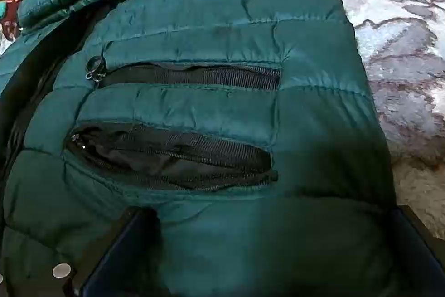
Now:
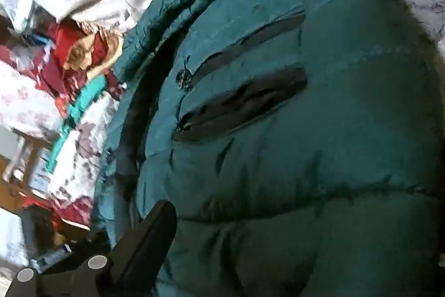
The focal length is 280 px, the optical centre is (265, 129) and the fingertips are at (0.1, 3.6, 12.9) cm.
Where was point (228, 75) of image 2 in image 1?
[162, 104]
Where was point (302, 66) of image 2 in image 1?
[270, 153]
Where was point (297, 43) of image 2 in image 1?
[269, 116]
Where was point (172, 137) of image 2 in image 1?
[65, 143]
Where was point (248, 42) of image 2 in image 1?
[197, 73]
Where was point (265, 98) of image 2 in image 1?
[206, 169]
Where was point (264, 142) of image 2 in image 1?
[199, 231]
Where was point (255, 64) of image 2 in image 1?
[206, 112]
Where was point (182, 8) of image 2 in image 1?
out of view
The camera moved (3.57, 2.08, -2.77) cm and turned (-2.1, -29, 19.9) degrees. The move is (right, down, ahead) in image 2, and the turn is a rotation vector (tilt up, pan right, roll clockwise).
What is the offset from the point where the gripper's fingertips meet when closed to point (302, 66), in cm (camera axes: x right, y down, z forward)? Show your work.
Match in image 1: (270, 153)
Lens distortion: small
Corrected for the turn = (270, 153) rotated by (2.1, 29, -19.9) degrees = (431, 115)
Disparity in x = 431 - 302 = 129 px
Pixels from centre = 431 - 265 = 166 px
Depth = (focal length * move right - pixels from centre * move ahead) / disparity = (280 * 3.57 - 166 * (-2.77)) / 129 = (999.6 - (-459.82)) / 129 = 1459.42 / 129 = 11.3 cm
Right of the camera = (x - centre x) * depth / focal length = (302 - 265) * 11.3 / 280 = 1.5 cm
Down from the camera = (y - centre y) * depth / focal length = (66 - 129) * 11.3 / 280 = -2.5 cm
Offset = (right, down, depth) - fingertips = (1.5, -2.5, 11.3) - (0.1, 3.6, 12.9) = (1.4, -6.1, -1.6) cm
Would closing now pinch that exact spot? no
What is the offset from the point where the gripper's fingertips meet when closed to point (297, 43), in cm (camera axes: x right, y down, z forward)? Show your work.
Match in image 1: (269, 116)
Lens distortion: small
Corrected for the turn = (269, 116) rotated by (2.1, 29, -19.9) degrees = (414, 75)
Disparity in x = 414 - 297 = 117 px
Pixels from centre = 414 - 265 = 149 px
Depth = (focal length * move right - pixels from centre * move ahead) / disparity = (280 * 3.57 - 149 * (-2.77)) / 117 = (999.6 - (-412.73)) / 117 = 1412.33 / 117 = 12.1 cm
Right of the camera = (x - centre x) * depth / focal length = (297 - 265) * 12.1 / 280 = 1.4 cm
Down from the camera = (y - centre y) * depth / focal length = (43 - 129) * 12.1 / 280 = -3.7 cm
Offset = (right, down, depth) - fingertips = (1.4, -3.7, 12.1) - (0.1, 3.6, 12.9) = (1.3, -7.3, -0.8) cm
Would closing now pinch that exact spot? no
